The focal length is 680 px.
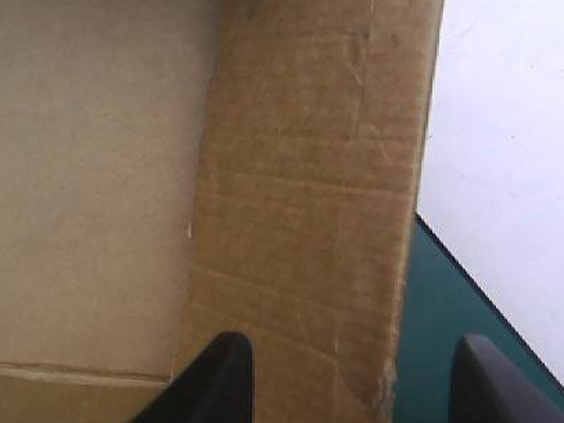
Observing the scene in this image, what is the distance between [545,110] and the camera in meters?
0.29

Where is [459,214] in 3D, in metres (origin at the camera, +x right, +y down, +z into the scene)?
(0.076, 0.001, 0.289)

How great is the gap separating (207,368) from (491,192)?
0.21 meters

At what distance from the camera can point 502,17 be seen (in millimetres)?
289

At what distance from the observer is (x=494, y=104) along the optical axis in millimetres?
289

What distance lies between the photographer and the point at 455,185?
289 mm

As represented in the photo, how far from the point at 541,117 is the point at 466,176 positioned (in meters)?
0.04

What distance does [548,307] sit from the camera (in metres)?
0.29

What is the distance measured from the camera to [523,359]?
0.28 m

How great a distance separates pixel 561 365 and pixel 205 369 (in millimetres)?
235

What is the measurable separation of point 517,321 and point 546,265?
27 mm

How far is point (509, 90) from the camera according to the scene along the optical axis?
0.950 ft

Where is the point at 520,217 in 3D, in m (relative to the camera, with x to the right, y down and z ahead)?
(0.103, 0.002, 0.290)

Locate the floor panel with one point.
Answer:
(42, 154)

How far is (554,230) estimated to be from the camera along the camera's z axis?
29.0cm
